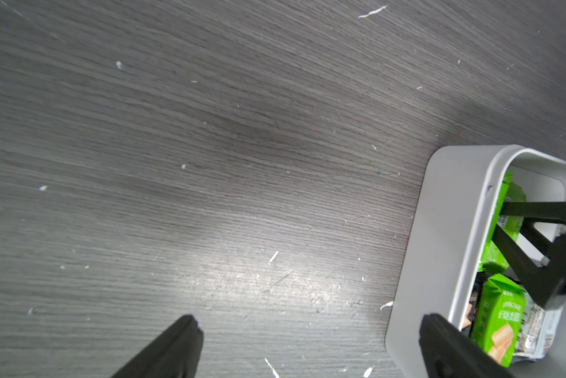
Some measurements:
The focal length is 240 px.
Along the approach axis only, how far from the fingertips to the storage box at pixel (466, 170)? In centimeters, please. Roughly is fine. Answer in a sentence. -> The fingertips would draw level with the storage box at pixel (466, 170) after a forward move of 9 cm.
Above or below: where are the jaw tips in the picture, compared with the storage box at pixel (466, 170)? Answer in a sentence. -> In the picture, the jaw tips are below the storage box at pixel (466, 170).
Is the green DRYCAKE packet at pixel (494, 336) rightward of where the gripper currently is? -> Yep.
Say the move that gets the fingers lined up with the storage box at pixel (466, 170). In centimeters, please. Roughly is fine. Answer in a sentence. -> Centering the claw on the storage box at pixel (466, 170) means moving it 11 cm right and 3 cm up.
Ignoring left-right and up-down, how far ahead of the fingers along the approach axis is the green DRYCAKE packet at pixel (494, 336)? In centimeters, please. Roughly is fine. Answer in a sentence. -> The along-axis distance from the fingertips to the green DRYCAKE packet at pixel (494, 336) works out to 7 cm.
